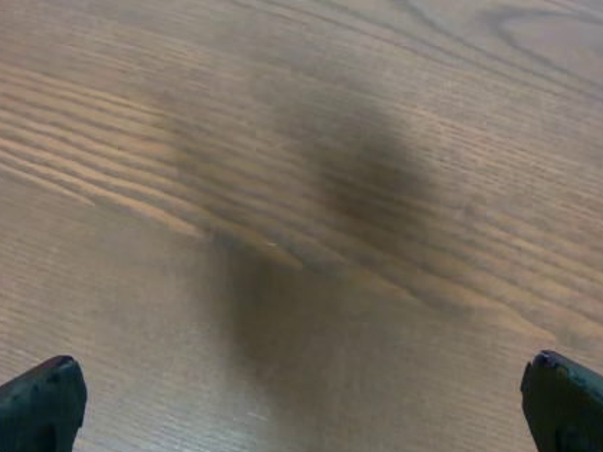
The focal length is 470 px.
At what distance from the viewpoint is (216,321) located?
10.61 inches

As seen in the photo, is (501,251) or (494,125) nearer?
(501,251)

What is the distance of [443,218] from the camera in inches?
12.06

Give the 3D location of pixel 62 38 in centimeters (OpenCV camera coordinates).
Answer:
(-17.5, -13.7, 33.7)

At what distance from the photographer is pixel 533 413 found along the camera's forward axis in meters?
0.09

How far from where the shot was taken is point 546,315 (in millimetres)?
286

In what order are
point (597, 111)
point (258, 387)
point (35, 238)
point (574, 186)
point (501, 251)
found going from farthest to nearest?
point (597, 111) > point (574, 186) > point (501, 251) > point (35, 238) > point (258, 387)

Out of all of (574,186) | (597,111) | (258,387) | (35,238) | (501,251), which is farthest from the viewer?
(597,111)

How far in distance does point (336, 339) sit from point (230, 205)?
0.10 meters

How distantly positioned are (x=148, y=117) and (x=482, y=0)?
0.29m

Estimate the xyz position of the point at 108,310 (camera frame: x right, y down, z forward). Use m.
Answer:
(-0.110, 0.048, 0.267)

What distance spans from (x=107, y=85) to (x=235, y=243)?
149 millimetres

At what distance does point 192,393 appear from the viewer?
0.832ft

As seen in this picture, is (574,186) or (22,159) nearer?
(22,159)

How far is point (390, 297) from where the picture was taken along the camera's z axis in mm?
283

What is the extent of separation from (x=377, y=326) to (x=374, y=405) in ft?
0.14

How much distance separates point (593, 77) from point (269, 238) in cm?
29.1

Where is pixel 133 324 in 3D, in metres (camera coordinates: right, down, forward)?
(-0.095, 0.055, 0.265)

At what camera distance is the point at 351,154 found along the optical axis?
1.046 feet

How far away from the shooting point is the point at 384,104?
337 millimetres

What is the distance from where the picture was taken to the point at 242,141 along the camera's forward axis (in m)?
0.32

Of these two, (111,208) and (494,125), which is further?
(494,125)

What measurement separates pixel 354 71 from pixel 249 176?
0.388ft
